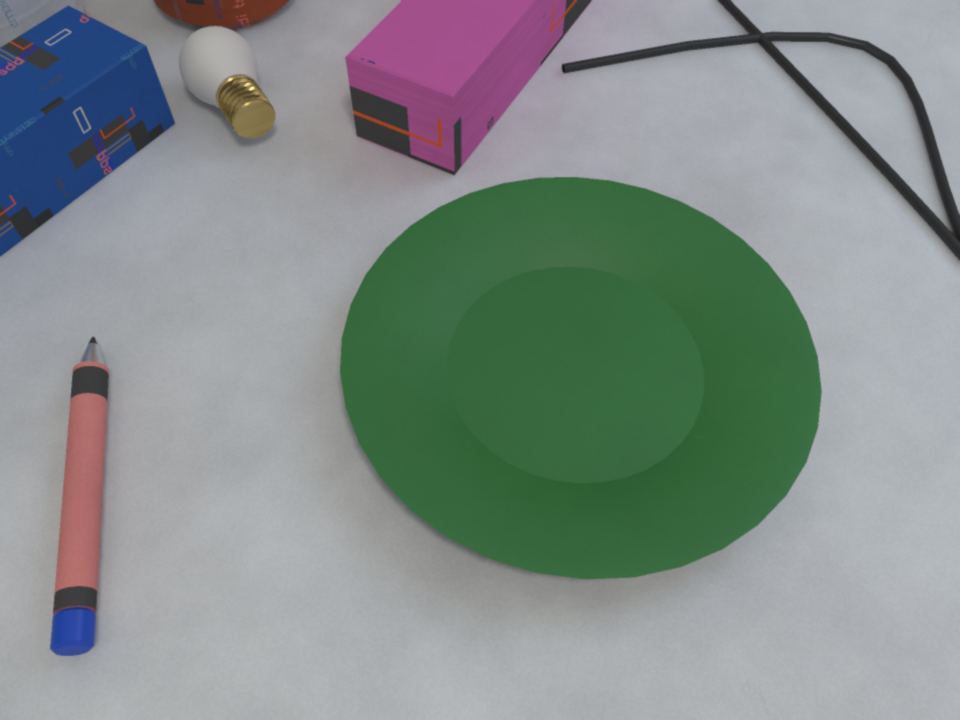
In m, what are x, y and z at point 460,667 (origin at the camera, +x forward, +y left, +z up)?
(0.215, 0.005, -0.079)

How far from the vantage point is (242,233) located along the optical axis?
295mm

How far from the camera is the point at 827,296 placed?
0.926 feet

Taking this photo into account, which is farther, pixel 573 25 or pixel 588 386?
pixel 573 25

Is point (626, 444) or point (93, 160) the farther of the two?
point (93, 160)

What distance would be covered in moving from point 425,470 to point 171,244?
0.431ft

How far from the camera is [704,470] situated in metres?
0.235

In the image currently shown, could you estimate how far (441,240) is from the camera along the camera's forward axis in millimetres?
277

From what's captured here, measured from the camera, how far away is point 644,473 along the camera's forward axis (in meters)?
0.240

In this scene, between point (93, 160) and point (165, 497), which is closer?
point (165, 497)

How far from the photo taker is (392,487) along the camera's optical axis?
22.6 cm

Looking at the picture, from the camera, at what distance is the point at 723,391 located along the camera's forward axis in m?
0.253

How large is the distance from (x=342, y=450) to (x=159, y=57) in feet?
0.670

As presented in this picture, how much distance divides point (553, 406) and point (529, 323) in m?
0.032

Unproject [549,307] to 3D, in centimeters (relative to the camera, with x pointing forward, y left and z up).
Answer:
(27.3, -2.3, 1.7)

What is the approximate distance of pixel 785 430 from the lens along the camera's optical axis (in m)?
0.239

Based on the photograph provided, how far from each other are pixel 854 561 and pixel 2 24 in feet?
1.078

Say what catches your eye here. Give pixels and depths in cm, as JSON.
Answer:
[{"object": "pen", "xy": [81, 508], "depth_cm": 22.7}, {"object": "bulb", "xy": [227, 79], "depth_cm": 30.6}]
